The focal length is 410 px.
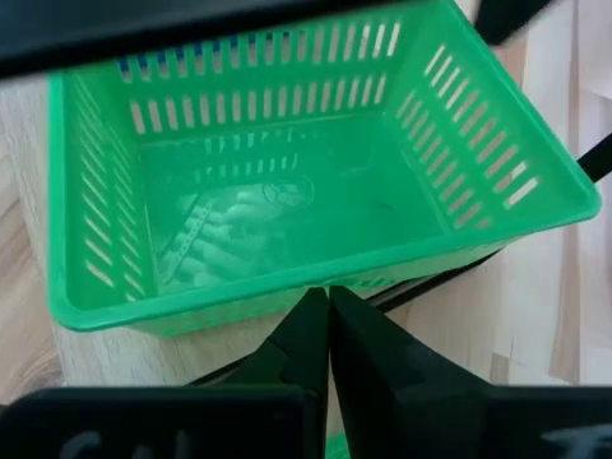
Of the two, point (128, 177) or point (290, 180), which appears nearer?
point (128, 177)

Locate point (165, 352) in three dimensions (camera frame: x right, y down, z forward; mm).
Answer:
(-63, 55, 181)

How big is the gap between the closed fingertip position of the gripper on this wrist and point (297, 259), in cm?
8.5

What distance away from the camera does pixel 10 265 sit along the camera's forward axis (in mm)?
191

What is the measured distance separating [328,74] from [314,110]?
22 millimetres

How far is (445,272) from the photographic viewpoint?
0.22 metres

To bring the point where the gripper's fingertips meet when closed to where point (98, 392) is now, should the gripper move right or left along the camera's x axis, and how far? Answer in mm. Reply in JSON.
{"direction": "left", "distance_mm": 23}

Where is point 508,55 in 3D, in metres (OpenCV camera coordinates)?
(0.163, -0.140, 0.339)

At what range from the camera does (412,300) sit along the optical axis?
0.699 feet

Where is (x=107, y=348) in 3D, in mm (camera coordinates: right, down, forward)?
(-88, 53, 178)

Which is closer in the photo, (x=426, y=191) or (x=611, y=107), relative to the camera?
(x=426, y=191)

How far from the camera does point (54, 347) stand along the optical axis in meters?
0.17

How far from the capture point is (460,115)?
0.17 meters

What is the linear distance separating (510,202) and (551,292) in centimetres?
10.1

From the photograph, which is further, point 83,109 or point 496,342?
point 496,342

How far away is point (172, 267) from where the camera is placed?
0.19 meters

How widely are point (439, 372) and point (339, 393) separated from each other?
1.40 inches

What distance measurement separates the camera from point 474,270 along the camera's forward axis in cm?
22.8

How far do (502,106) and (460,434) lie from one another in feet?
0.47

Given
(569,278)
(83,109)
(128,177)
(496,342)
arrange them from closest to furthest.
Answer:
(83,109), (128,177), (496,342), (569,278)

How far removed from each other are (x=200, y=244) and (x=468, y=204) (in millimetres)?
122

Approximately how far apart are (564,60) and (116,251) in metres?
0.38

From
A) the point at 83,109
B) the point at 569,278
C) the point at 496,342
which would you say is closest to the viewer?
the point at 83,109

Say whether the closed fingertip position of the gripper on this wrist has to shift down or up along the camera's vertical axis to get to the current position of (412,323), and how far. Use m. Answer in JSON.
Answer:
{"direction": "down", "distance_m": 0.026}

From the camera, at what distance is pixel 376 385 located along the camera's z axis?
0.07 m

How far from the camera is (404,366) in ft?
0.21

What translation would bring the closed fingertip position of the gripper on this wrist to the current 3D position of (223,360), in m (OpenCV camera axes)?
(-0.042, 0.039, 0.074)
